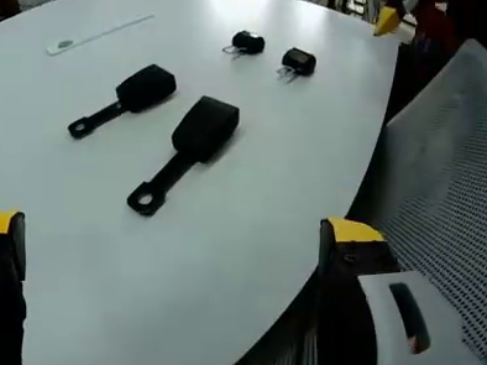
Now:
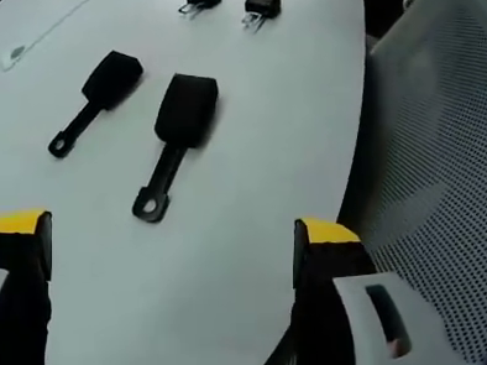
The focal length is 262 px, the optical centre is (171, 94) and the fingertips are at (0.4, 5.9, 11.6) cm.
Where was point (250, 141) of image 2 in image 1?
[256, 170]
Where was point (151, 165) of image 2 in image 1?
[158, 165]
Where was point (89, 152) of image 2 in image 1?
[105, 143]
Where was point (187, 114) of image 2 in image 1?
[205, 132]
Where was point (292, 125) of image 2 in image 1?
[299, 165]
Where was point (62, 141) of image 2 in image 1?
[83, 125]
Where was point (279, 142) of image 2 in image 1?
[283, 177]
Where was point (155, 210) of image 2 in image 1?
[150, 205]
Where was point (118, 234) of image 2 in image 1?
[107, 217]
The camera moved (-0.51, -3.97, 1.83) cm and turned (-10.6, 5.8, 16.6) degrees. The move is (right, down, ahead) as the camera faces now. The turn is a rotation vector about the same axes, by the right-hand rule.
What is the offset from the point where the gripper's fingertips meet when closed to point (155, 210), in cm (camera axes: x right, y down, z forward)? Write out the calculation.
Match in image 1: (150, 205)
Lens distortion: small
With the camera's turn undone = (150, 205) rotated by (10.6, -5.8, -16.6) degrees = (150, 158)
Disparity in y = 158 - 210 = -52 px
Pixels from centre = 158 - 94 = 64 px
Depth = (focal length * move down - pixels from centre * move ahead) / disparity = (262 * (-3.97) - 64 * 1.83) / (-52) = (-1040.14 - 117.12) / (-52) = -1157.26 / (-52) = 22.3 cm
Right of the camera ≈ -1.5 cm
Down from the camera ≈ 10.6 cm
Offset = (right, down, depth) - fingertips = (-1.5, 10.6, 22.3) - (0.4, 5.9, 11.6) = (-1.9, 4.7, 10.7) cm
Between the fingers? no
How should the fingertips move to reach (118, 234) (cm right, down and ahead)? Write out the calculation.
Match in image 1: (107, 217)
Lens distortion: too large to triangulate
Estimated depth ≈ 21.4 cm
Right of the camera ≈ -4.9 cm
Down from the camera ≈ 12.9 cm
Offset = (right, down, depth) - fingertips = (-4.9, 12.9, 21.4) - (0.4, 5.9, 11.6) = (-5.3, 7.0, 9.8) cm
Between the fingers? no
